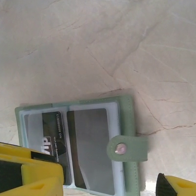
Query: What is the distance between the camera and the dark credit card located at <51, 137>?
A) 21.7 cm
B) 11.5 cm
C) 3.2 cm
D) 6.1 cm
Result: A
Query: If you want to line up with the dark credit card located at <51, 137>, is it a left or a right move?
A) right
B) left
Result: B
